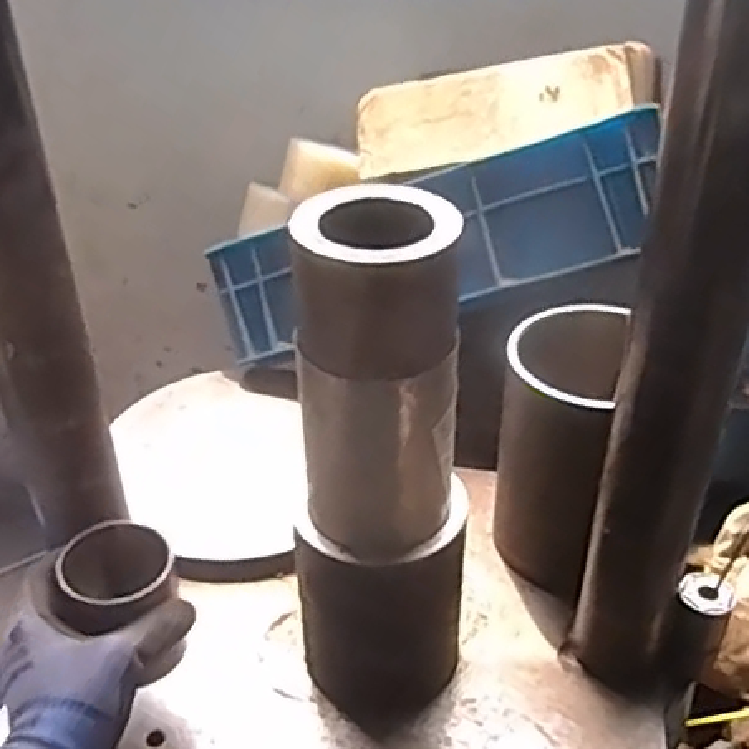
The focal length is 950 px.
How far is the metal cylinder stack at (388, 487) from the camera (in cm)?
58.7
